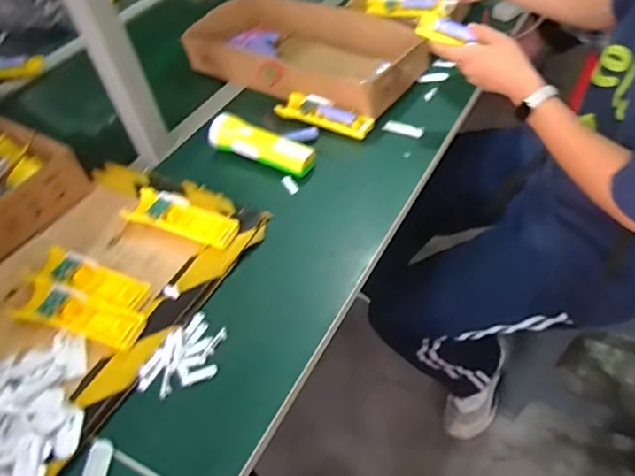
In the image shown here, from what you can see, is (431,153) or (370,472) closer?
(431,153)

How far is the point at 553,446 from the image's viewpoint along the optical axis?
1185mm

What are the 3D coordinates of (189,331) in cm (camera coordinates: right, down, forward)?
(-14.7, 10.9, 61.6)

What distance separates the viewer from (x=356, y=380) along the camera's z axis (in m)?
1.290

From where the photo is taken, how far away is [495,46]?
2.391 feet

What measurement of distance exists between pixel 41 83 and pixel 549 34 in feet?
5.414

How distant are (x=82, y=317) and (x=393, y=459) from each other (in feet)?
2.795

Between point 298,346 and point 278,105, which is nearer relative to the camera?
point 298,346

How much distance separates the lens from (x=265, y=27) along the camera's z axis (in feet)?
3.508

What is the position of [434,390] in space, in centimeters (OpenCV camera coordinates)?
(28.8, 37.6, 126.8)

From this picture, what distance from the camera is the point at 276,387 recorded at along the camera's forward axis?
583mm

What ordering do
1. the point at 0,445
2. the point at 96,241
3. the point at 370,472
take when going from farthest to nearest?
1. the point at 370,472
2. the point at 96,241
3. the point at 0,445

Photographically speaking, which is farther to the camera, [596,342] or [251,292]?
[596,342]

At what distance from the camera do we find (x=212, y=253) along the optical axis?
68.7 centimetres

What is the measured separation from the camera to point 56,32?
1200 mm

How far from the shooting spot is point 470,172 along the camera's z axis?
0.975 metres

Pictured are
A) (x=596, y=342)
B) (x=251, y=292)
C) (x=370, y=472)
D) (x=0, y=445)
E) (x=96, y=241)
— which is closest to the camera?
(x=0, y=445)

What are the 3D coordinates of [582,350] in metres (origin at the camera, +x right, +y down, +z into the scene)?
(0.706, 0.301, 1.349)

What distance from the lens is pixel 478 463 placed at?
117.0 cm

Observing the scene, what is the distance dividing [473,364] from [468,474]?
248mm

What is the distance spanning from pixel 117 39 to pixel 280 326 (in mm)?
447

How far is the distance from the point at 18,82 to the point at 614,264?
1156 mm

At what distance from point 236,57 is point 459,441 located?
38.12 inches
